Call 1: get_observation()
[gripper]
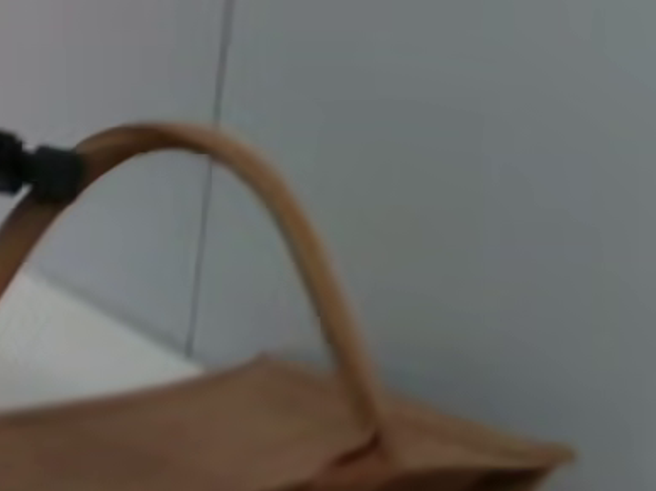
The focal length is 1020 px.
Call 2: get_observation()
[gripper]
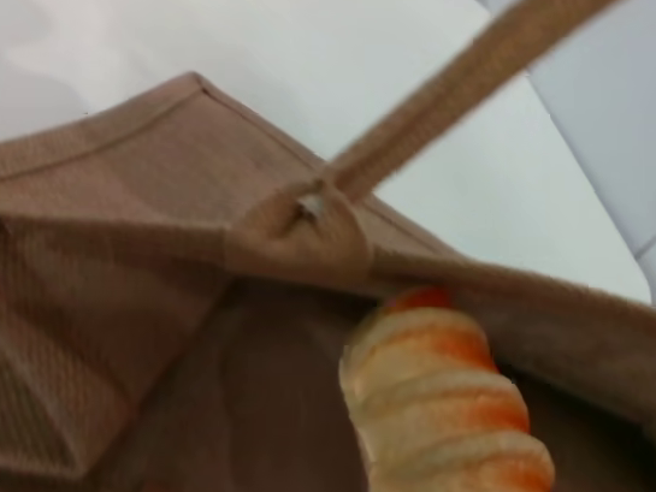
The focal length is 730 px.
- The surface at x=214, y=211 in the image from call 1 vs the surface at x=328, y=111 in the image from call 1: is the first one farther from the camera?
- Yes
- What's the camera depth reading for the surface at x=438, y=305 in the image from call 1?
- 19.9 inches
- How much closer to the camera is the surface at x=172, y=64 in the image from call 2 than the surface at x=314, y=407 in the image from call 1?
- 4.7 inches
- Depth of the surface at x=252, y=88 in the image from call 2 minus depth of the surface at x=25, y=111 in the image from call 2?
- 4.0 inches
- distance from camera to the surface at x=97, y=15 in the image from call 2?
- 16.3 inches
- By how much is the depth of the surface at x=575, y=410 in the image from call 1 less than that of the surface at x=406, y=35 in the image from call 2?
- 5.2 inches
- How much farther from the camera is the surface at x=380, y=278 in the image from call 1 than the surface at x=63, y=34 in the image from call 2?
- 5.4 inches
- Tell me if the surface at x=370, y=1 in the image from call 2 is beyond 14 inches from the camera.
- Yes
